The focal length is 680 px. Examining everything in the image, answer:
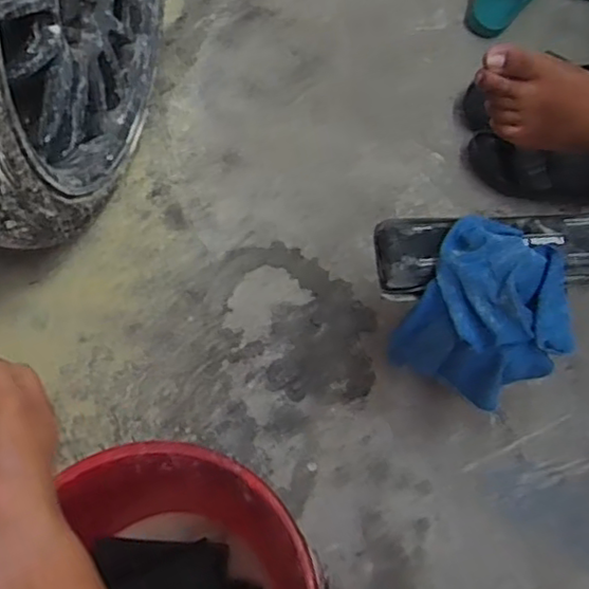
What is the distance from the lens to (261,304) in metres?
0.96

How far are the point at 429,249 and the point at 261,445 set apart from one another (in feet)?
1.07

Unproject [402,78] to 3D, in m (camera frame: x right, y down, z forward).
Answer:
(0.192, -0.385, 1.202)

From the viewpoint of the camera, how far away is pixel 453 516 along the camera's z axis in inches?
33.54

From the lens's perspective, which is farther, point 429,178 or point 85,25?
point 429,178

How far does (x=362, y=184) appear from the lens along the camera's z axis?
107.2cm

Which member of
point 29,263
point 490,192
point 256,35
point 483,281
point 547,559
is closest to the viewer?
point 483,281

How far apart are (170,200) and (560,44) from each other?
33.43 inches

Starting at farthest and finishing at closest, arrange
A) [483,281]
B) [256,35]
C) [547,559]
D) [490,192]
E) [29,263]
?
[256,35]
[490,192]
[29,263]
[547,559]
[483,281]

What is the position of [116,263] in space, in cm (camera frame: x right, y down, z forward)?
(-25.5, -4.4, 98.0)

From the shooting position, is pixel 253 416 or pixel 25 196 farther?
pixel 253 416

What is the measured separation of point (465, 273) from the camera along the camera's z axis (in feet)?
2.37

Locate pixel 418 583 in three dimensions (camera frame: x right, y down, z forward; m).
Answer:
(0.144, 0.335, 0.796)

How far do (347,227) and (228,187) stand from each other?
19.4 cm

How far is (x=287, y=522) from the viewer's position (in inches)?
22.64

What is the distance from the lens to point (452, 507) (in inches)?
33.61

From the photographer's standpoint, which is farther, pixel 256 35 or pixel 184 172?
pixel 256 35

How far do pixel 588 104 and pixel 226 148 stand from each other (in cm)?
57.4

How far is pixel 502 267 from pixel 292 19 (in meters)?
0.74

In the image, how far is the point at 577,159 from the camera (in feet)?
3.36

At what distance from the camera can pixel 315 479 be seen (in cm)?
84.0

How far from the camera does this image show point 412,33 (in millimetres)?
1270

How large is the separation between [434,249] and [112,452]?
0.40 meters
